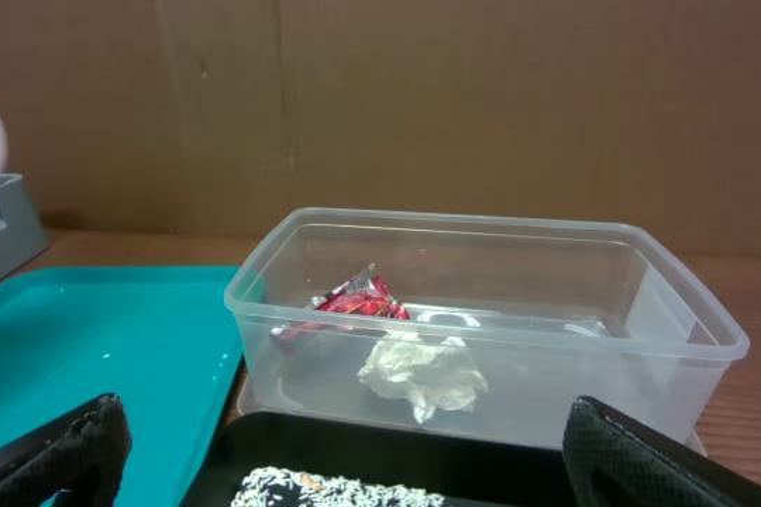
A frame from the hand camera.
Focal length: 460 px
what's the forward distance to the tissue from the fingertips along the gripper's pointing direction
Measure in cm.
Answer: 16.5 centimeters
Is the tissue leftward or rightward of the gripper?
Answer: Right
